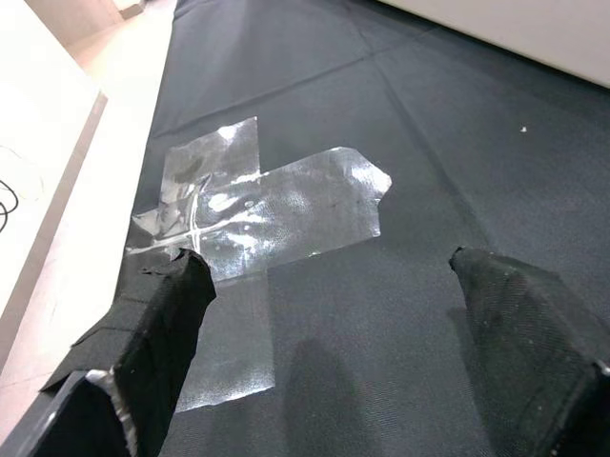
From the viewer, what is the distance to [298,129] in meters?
0.22

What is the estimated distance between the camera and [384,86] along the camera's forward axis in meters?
0.22

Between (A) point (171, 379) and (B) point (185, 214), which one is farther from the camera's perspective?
(B) point (185, 214)

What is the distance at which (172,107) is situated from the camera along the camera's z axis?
28.6 cm

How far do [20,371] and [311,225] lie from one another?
50.50 inches

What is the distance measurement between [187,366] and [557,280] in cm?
7.6

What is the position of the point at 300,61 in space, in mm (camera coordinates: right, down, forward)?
(-6, -114, 266)

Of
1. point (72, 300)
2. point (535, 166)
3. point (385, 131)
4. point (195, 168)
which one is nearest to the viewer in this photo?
point (535, 166)

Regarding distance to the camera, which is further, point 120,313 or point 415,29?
point 415,29

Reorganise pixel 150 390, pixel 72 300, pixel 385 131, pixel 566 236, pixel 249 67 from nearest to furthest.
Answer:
pixel 150 390 → pixel 566 236 → pixel 385 131 → pixel 249 67 → pixel 72 300

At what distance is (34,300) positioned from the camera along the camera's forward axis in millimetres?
1265

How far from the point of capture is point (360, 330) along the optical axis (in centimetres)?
13.7

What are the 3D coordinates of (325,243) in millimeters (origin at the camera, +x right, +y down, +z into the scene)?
(7, 6, 164)

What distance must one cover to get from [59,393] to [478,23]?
232mm

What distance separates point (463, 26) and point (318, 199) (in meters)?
0.13

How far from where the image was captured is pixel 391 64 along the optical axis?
9.04 inches

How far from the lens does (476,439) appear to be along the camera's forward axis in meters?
0.11

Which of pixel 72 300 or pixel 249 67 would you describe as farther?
pixel 72 300

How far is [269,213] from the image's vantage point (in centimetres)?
18.5

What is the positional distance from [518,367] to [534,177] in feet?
0.33

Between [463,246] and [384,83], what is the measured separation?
118 millimetres

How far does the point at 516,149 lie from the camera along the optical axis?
162 mm

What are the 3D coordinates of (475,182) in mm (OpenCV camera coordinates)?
(67, -19, 159)
